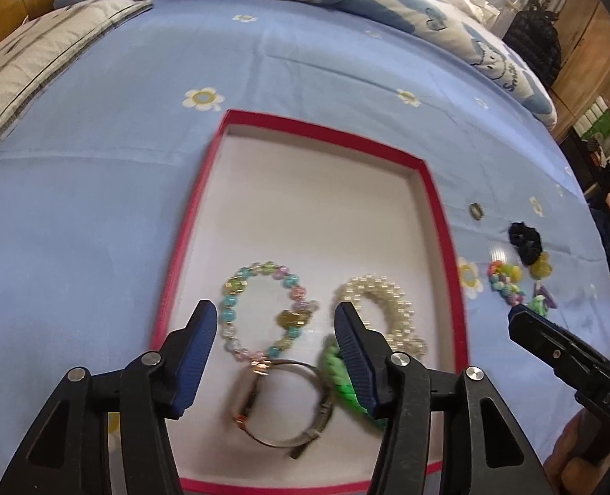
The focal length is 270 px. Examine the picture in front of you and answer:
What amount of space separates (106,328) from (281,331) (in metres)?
0.118

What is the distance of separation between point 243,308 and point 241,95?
0.238 metres

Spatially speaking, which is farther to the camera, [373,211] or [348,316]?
[373,211]

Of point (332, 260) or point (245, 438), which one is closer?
point (245, 438)

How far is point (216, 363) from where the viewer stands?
0.148 metres

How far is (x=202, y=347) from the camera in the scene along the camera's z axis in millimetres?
94

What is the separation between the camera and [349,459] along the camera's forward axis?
139 mm

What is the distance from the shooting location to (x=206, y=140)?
22.5 cm

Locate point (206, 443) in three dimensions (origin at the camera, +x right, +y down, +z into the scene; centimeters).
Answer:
(-5.5, 11.9, 12.2)

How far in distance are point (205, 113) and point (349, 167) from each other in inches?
6.26

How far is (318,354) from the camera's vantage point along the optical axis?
0.169 metres

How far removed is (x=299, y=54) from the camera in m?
0.346

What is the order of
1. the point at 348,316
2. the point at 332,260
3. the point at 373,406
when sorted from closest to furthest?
the point at 373,406 < the point at 348,316 < the point at 332,260

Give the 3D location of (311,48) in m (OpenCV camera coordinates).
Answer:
(0.022, -0.340, 0.369)

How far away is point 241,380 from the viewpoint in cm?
14.8

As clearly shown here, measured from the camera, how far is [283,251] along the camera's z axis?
198 millimetres

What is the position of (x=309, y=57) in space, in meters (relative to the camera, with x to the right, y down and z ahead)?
(0.015, -0.298, 0.348)

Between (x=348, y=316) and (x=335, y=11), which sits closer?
(x=348, y=316)

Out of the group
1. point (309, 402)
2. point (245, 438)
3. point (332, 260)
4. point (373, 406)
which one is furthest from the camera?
point (332, 260)

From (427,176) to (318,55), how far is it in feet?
0.912

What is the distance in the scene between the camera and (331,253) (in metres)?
0.209

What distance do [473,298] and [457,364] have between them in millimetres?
88

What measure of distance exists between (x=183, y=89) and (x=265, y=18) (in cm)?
33.5
